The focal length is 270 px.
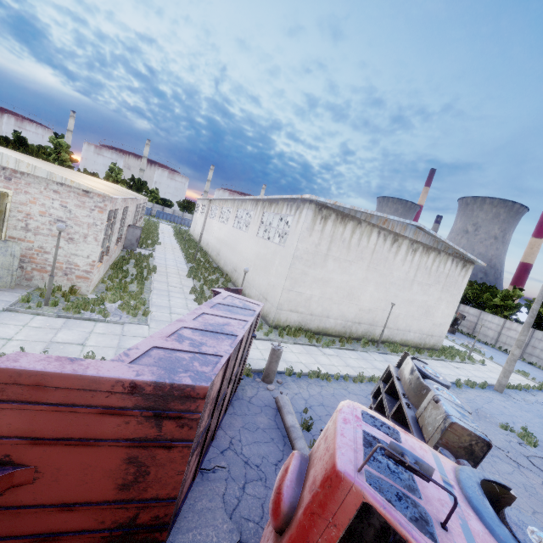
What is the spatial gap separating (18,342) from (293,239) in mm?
12751

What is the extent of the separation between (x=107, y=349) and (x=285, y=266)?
10009mm

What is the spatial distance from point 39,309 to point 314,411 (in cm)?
1139

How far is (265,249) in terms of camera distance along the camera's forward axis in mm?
19672

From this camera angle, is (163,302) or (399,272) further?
(399,272)

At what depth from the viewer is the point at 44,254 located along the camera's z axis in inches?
491

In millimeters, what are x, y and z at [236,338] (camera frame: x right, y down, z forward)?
(-781, 1477, 6020)

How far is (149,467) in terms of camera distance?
160 inches

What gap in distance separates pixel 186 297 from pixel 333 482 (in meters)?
15.7

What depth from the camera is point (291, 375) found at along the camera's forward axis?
11.4 meters

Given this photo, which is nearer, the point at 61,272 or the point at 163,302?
the point at 61,272

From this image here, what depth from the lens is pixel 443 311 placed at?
22266 millimetres

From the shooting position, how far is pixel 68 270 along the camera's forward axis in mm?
12953

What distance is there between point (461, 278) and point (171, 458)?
81.6ft

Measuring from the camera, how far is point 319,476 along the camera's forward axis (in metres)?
3.45

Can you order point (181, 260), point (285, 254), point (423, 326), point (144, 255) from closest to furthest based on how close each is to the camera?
1. point (285, 254)
2. point (423, 326)
3. point (144, 255)
4. point (181, 260)

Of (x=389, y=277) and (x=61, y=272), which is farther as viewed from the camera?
(x=389, y=277)

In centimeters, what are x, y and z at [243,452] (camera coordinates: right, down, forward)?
(-73, 465, 697)

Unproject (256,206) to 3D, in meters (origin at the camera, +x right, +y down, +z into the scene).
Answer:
(-1.29, -5.64, 23.58)

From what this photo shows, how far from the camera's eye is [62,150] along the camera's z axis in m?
51.4

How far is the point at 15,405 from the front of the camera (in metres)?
3.32

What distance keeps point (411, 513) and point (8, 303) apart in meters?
14.1

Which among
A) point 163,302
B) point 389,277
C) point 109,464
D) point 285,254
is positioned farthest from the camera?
point 389,277
